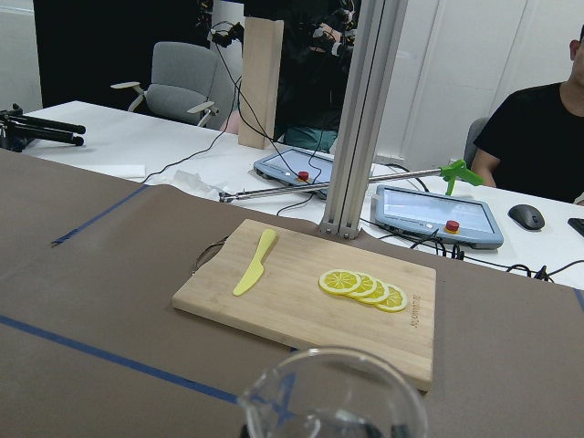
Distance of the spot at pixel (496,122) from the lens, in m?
1.556 meters
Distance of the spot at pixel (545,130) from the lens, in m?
1.472 meters
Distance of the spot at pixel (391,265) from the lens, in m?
0.663 meters
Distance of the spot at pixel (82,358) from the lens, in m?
0.465 meters
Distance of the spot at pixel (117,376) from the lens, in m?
0.449 meters
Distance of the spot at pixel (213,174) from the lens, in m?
1.187 meters
